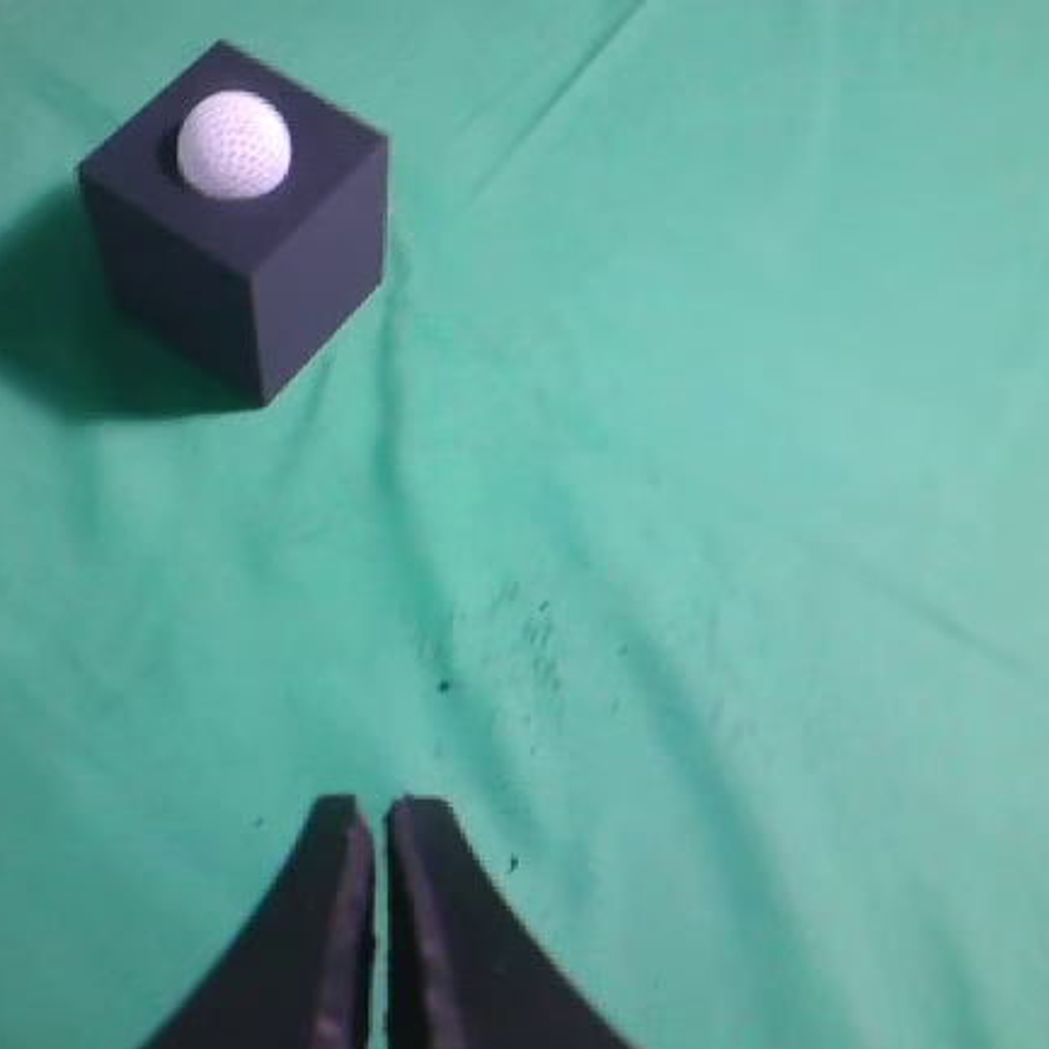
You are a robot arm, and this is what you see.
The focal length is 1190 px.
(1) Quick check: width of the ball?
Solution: 3.8 centimeters.
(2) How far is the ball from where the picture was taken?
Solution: 41.0 centimeters.
